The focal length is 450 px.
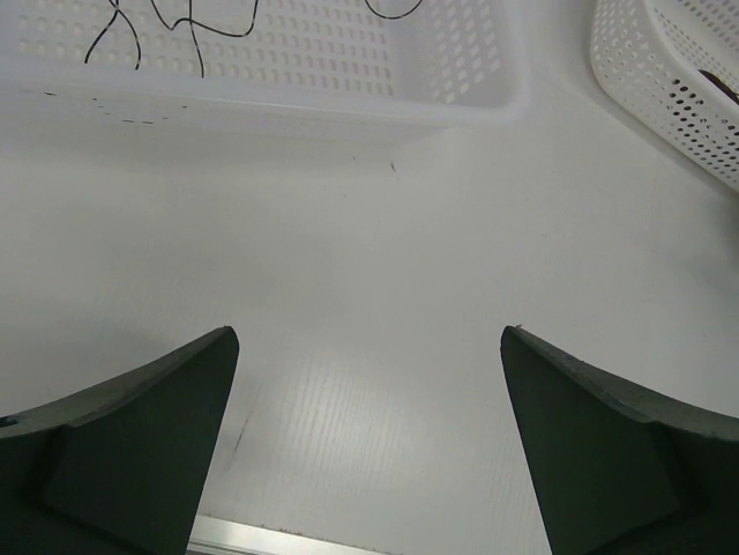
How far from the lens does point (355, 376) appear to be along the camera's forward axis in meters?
0.324

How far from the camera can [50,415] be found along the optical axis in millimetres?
80

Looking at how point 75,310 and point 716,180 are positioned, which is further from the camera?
point 716,180

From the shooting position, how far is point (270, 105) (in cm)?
23.5

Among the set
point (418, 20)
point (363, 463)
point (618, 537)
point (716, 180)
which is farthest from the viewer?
point (716, 180)

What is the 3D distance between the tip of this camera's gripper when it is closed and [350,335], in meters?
0.179

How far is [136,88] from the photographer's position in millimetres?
215

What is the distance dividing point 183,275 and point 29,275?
0.273 feet

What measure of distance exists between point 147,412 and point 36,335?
221mm

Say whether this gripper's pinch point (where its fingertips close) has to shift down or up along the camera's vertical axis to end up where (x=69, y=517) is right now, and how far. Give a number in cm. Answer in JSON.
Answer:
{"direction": "down", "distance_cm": 1.8}

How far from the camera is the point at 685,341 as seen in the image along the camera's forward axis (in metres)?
0.453

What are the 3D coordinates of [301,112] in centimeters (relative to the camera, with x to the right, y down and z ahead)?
(-3.1, -9.6, 24.4)

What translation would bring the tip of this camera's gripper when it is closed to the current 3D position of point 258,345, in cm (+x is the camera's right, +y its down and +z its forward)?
(-6.5, 1.9, 15.5)

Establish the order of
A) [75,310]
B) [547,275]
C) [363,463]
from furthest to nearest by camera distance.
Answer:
[547,275] > [363,463] > [75,310]

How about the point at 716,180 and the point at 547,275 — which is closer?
the point at 547,275

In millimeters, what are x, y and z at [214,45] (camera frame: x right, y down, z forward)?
(-103, -175, 322)

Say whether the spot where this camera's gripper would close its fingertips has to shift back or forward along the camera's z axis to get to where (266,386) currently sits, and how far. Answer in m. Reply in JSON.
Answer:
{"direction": "forward", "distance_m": 0.152}

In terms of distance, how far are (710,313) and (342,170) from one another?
429mm

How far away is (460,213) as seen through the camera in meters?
0.380

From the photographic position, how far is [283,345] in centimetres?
31.0

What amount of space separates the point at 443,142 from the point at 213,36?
0.644ft

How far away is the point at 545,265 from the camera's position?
404 millimetres

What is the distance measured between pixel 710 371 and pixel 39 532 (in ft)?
1.879

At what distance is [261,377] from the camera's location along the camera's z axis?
0.989ft

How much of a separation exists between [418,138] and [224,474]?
0.292 metres

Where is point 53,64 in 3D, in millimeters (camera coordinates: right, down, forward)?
(-134, -100, 200)

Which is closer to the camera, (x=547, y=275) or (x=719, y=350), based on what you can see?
(x=547, y=275)
